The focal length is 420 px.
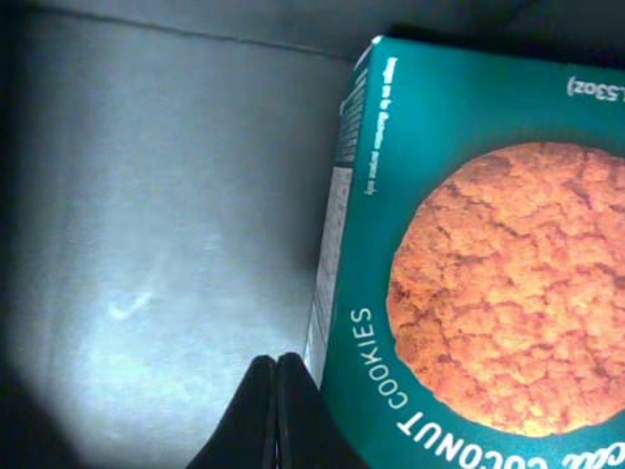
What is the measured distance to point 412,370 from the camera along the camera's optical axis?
0.09m

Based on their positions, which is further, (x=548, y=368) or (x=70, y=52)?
(x=70, y=52)

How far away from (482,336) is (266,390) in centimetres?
4.6

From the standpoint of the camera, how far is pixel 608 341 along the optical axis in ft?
0.31

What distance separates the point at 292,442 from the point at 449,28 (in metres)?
0.11

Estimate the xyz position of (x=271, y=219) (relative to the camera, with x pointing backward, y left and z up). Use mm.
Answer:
(-124, 12, 4)

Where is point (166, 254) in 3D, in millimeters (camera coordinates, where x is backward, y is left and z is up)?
(-124, 44, -6)

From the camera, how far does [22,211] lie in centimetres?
11.9

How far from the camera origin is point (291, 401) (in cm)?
7.0

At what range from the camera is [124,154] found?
119mm

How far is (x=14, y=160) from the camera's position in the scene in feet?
0.38

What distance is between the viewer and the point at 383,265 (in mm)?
89

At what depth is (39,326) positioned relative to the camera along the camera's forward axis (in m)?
0.13

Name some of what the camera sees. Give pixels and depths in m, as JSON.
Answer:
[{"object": "teal coconut cookie carton", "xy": [511, 287], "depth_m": 0.091}, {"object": "container floor", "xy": [146, 261], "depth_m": 0.124}]

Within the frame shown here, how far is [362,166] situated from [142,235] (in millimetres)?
72

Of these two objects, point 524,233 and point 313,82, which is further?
point 313,82

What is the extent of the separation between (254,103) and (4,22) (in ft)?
0.23
